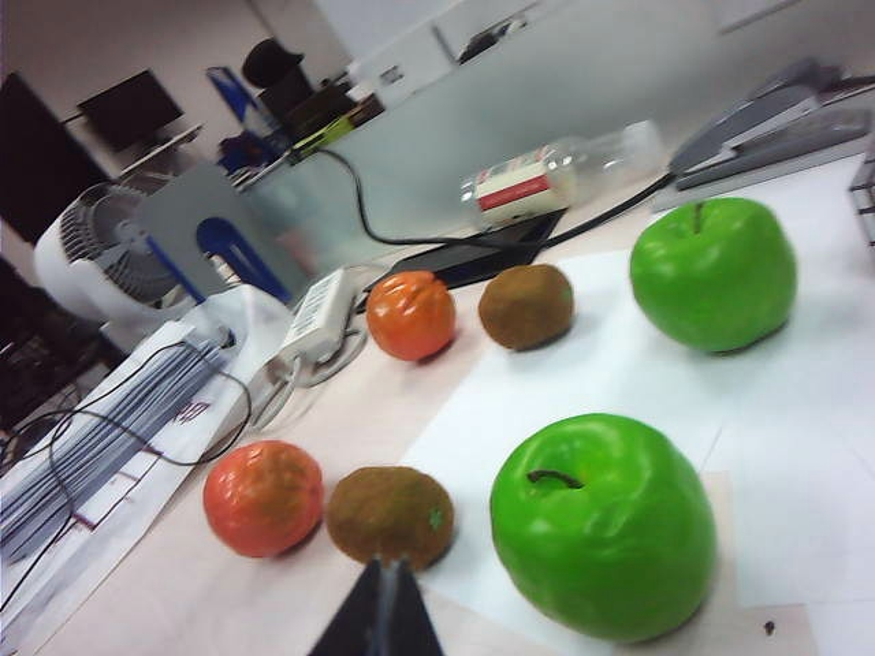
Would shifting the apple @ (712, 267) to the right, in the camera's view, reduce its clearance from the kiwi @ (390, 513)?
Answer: no
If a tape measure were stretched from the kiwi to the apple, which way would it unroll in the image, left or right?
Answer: right
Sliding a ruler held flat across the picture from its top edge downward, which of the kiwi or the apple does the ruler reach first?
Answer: the apple
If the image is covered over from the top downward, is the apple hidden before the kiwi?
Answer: yes
